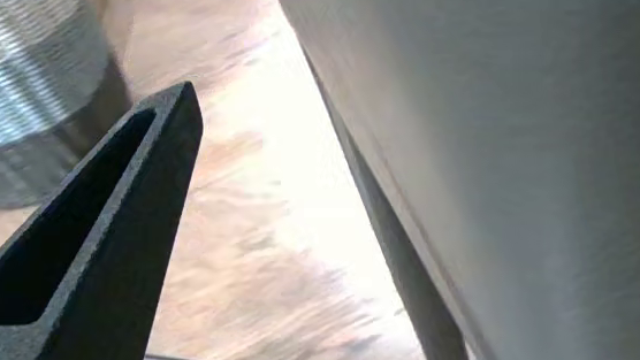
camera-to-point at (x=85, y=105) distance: 116.9 centimeters
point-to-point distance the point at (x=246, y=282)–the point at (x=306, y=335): 13.0 centimeters
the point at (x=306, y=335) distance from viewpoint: 90.5 centimeters
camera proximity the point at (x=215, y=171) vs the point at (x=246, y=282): The point at (x=246, y=282)
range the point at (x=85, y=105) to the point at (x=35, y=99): 9.2 centimeters
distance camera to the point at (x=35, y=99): 108.8 centimeters
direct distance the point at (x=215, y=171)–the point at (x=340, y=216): 24.8 centimeters
